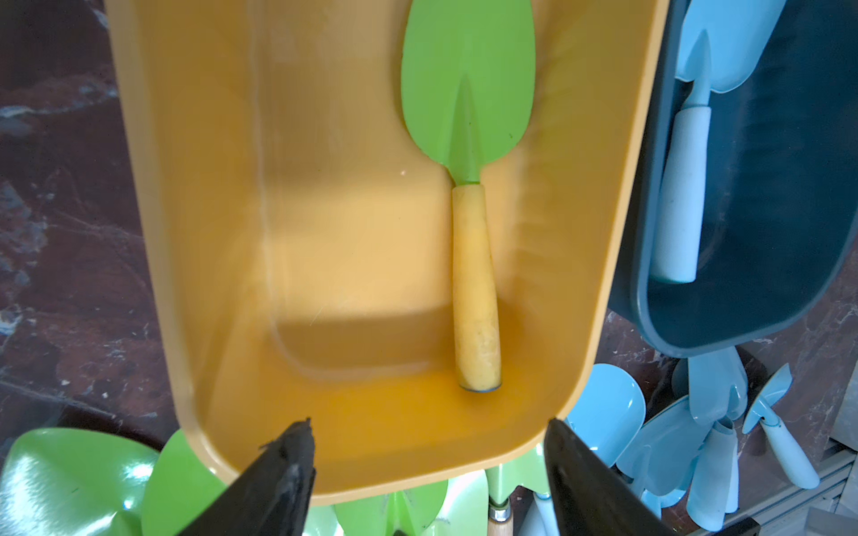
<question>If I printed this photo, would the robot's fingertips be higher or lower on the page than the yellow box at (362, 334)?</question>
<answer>The robot's fingertips are lower in the photo.</answer>
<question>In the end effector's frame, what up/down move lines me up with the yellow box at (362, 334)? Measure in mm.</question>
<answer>Go 22 mm down.</answer>
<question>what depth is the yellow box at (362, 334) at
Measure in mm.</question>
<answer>The depth is 172 mm.</answer>
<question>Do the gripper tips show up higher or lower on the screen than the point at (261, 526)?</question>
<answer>In the image, the gripper tips appear higher than the point at (261, 526).</answer>
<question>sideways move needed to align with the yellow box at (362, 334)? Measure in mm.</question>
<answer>37 mm to the left, approximately.</answer>
